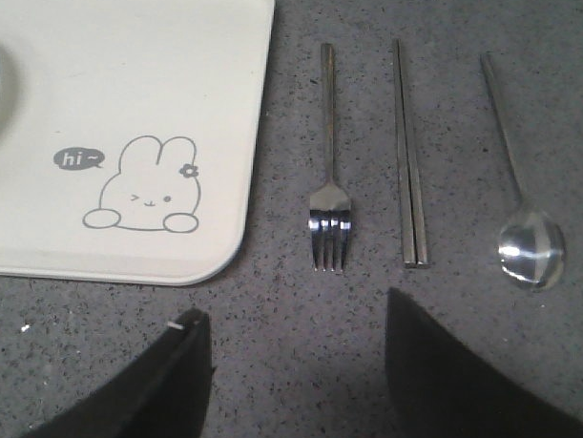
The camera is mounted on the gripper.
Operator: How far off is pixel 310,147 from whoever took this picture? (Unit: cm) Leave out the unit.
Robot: 30.7
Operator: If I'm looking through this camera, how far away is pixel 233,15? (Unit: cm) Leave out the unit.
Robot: 37.0
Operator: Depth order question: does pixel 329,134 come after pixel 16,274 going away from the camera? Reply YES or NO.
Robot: YES
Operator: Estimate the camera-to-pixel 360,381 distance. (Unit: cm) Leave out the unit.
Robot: 23.4
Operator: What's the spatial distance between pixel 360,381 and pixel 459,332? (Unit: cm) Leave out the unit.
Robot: 5.8
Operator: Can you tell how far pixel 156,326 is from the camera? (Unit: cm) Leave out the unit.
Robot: 24.8
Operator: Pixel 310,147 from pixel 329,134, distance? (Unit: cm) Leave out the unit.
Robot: 1.6
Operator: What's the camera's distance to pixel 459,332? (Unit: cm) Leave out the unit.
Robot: 24.5
